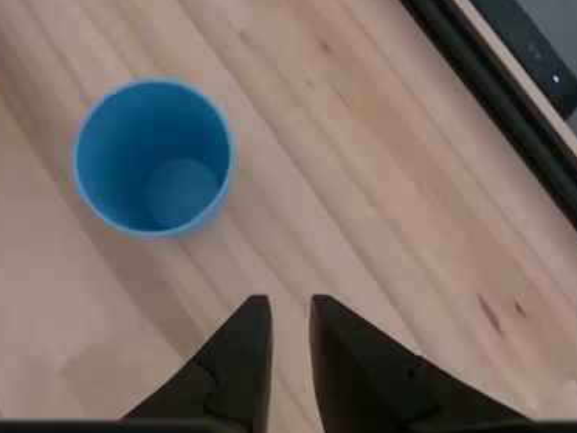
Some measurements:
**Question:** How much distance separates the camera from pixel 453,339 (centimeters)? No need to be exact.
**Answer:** 34 centimeters.

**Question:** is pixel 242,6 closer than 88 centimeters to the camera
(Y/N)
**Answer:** Y.

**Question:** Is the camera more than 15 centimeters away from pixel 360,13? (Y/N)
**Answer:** Y.

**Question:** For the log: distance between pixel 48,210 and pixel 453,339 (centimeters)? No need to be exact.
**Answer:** 29 centimeters.

